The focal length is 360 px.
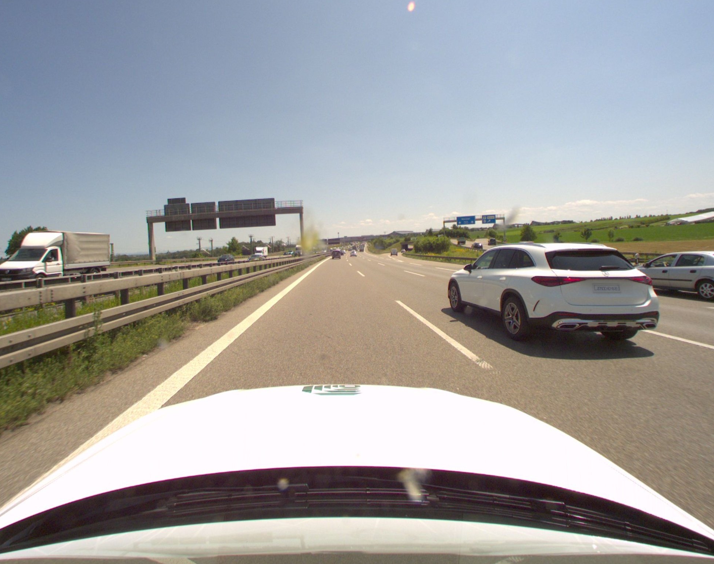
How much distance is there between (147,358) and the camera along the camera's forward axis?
204 inches

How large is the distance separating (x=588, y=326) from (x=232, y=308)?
794cm

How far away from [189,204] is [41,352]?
2218 inches

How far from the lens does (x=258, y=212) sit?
52.6 m

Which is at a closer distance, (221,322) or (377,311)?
(221,322)

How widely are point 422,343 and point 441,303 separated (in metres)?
5.01

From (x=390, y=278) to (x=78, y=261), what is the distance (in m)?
19.5

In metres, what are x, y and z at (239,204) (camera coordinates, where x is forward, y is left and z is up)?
(53.60, 18.55, 12.02)

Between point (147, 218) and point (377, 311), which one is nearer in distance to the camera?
point (377, 311)

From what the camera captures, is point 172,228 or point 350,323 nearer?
point 350,323

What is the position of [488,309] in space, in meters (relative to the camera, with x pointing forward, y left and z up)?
(7.38, -2.56, -0.50)

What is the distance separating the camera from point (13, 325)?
19.8 feet

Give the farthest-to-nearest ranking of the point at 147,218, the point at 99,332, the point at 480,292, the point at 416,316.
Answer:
1. the point at 147,218
2. the point at 416,316
3. the point at 480,292
4. the point at 99,332

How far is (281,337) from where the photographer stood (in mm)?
6546

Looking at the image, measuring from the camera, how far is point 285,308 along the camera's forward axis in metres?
9.92

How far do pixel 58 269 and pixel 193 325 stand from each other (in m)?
18.8

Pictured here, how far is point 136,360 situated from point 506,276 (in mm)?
6155

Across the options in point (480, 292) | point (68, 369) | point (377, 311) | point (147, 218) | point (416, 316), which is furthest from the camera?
point (147, 218)

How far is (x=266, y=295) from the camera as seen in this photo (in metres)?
13.1

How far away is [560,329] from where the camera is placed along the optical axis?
512cm

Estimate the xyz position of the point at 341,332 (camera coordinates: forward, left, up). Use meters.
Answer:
(6.92, 0.33, -0.93)

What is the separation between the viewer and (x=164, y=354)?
542 centimetres

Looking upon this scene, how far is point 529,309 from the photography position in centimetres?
586
